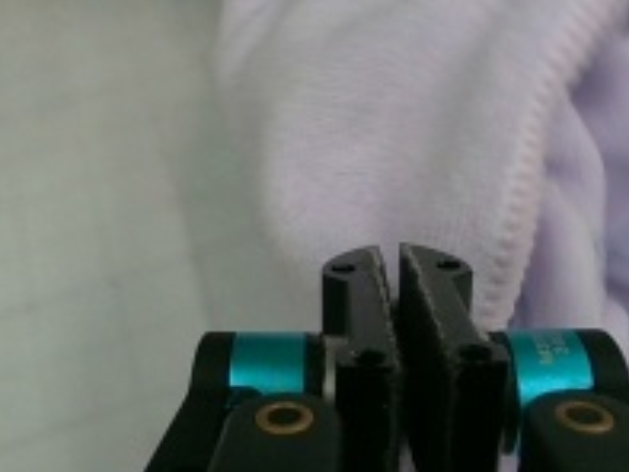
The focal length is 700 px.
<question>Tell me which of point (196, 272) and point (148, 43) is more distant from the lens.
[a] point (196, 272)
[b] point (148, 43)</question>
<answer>b</answer>
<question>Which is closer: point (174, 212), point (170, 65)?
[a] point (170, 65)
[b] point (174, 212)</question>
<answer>b</answer>
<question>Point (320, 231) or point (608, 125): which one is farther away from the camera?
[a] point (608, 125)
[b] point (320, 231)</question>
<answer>a</answer>
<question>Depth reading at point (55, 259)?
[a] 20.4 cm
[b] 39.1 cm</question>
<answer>a</answer>
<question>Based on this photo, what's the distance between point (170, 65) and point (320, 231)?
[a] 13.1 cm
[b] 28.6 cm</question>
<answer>a</answer>
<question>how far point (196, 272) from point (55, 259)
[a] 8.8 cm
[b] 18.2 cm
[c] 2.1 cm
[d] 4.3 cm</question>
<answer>d</answer>
